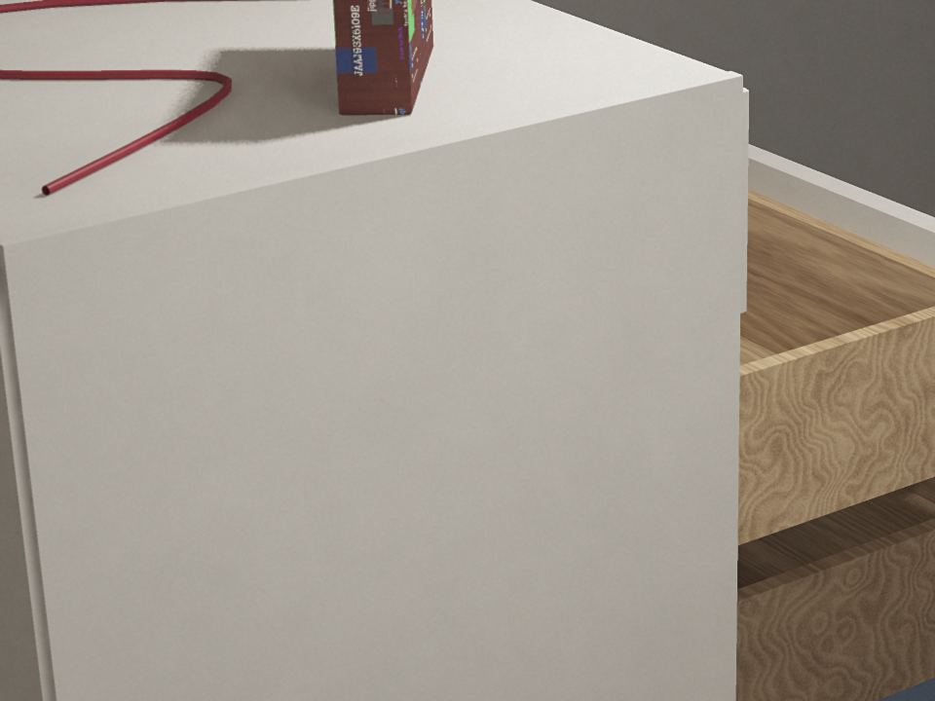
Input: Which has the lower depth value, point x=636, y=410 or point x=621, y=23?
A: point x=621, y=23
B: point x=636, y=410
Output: B
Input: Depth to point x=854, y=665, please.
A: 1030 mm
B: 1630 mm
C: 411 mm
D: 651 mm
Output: A
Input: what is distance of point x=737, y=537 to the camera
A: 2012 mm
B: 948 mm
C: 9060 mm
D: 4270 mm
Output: B
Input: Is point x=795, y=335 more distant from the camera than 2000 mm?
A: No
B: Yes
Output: A
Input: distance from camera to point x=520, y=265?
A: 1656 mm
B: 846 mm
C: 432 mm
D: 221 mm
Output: B
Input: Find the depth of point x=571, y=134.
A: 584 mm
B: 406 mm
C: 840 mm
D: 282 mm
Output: C
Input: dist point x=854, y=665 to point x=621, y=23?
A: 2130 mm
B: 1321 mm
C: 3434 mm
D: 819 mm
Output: D
